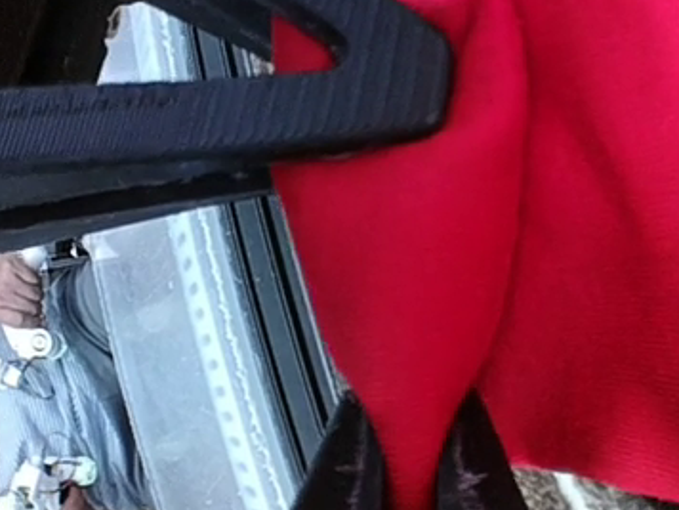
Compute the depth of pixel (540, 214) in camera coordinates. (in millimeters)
86 mm.

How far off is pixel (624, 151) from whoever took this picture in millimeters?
71 mm.

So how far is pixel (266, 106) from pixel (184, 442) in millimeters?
330 mm.

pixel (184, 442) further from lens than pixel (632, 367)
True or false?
True.

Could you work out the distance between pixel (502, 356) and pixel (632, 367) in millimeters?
22 mm.

